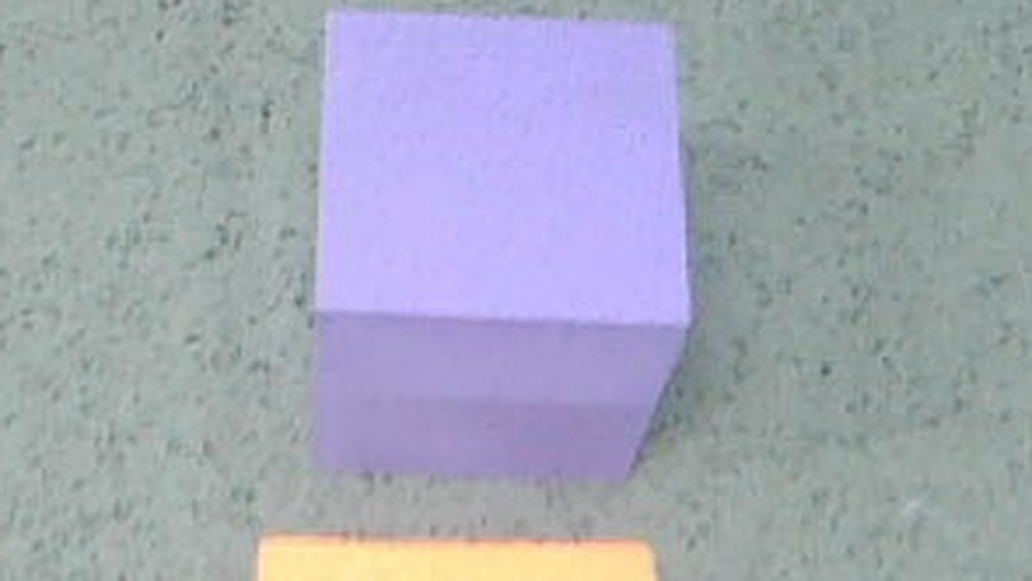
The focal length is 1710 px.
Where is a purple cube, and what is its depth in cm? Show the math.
Pixel: (505, 187)
Endpoints: (497, 473), (514, 19)
Size in the image = √((514 - 497)² + (473 - 19)²) = 454 px
Physical size ≈ 8.1 cm
Distance from the camera = focal length × physical size / size in the image = 1710 × 8.1 / 454 = 30.5 cm
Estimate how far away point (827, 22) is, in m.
0.38
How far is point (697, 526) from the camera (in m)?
0.33
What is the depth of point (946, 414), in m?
0.34
